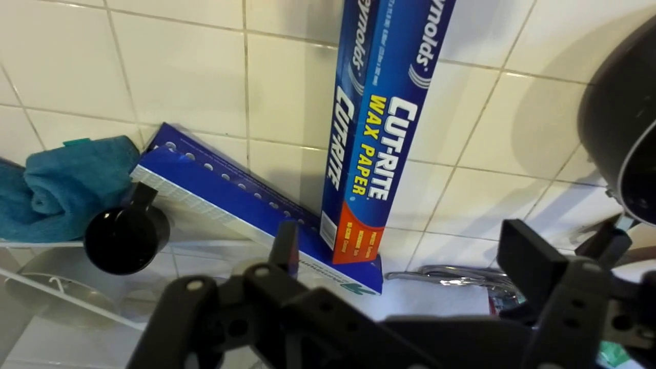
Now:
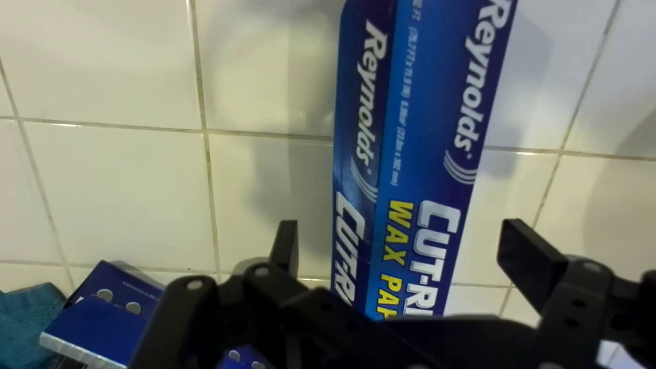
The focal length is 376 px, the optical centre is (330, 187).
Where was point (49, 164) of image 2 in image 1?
[129, 46]
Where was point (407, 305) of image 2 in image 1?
[376, 166]
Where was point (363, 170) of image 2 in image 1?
[356, 73]
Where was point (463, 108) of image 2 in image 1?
[424, 37]
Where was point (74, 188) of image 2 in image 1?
[146, 66]
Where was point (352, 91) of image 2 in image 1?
[353, 18]
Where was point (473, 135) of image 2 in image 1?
[429, 55]
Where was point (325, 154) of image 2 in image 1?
[331, 56]
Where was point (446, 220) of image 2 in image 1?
[407, 111]
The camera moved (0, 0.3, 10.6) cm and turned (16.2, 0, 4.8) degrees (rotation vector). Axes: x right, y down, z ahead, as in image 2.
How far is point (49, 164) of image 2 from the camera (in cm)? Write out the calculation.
Match in image 1: (129, 46)
Lens distortion: small
With the camera's turn undone = (129, 46) rotated by (-16.2, 0, -4.8) degrees = (134, 174)
Parallax in x = 134 - 49 = 85 px
Pixels from centre = 134 - 330 = -196 px
Depth = (focal length × move right - pixels from centre × move ahead) / parallax = (376 × 0 - (-196) × 10.6) / 85 = (0 - (-2077.6)) / 85 = 2077.6 / 85 = 24.4 cm
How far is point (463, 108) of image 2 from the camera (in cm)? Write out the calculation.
Match in image 1: (424, 37)
Lens distortion: small
With the camera's turn undone = (424, 37) rotated by (-16.2, 0, -4.8) degrees = (410, 144)
Parallax in x = 410 - 463 = -53 px
Pixels from centre = 410 - 330 = 80 px
Depth = (focal length × move right - pixels from centre × move ahead) / parallax = (376 × 0 - 80 × 10.6) / (-53) = (0 - 848) / (-53) = -848 / (-53) = 16.0 cm
